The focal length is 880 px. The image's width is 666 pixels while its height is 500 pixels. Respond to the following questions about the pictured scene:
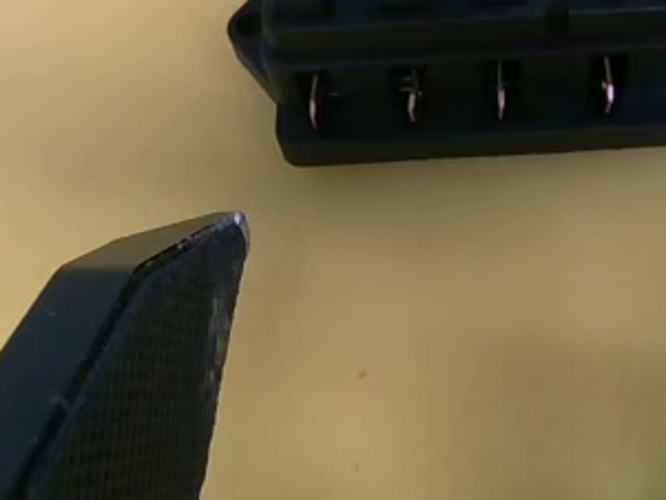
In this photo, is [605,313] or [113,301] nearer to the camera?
[113,301]

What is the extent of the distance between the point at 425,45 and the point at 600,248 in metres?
0.046

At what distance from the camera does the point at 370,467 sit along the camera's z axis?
5.31 inches

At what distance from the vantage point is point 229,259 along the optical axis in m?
0.100

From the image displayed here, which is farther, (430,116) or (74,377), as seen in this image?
(430,116)

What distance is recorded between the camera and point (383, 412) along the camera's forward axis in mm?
138

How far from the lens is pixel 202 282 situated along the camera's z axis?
0.091 metres

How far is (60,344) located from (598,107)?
0.319 feet

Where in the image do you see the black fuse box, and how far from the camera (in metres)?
(552,65), 0.133 metres

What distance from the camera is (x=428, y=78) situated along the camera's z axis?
5.46 inches

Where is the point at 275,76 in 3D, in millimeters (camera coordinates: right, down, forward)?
(-9, -29, 143)

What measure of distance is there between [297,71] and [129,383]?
0.079m

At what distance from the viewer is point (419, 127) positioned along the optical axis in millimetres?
145

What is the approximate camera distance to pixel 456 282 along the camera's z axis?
0.478 ft

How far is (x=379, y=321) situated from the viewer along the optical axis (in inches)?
5.69

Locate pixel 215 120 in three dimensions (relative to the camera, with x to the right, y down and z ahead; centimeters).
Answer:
(-2.2, -2.5, 16.8)

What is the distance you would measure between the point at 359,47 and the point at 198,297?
61 mm
